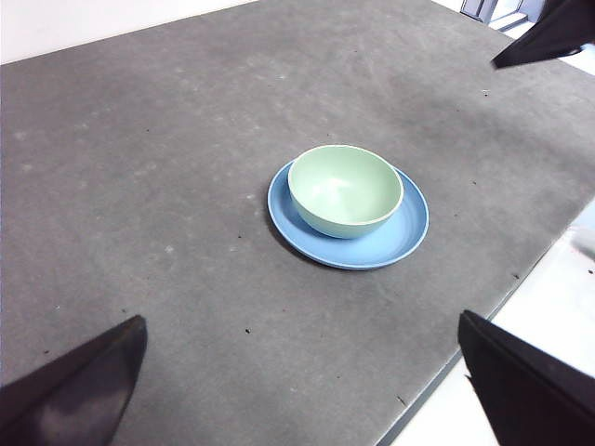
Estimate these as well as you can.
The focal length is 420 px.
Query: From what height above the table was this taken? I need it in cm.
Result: 38.9 centimetres.
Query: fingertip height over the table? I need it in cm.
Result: 27.8 centimetres.
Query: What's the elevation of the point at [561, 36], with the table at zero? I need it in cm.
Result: 27.1 centimetres.
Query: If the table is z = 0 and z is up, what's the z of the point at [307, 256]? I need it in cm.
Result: 1.7 centimetres.
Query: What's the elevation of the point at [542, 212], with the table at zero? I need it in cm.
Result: 0.0 centimetres.
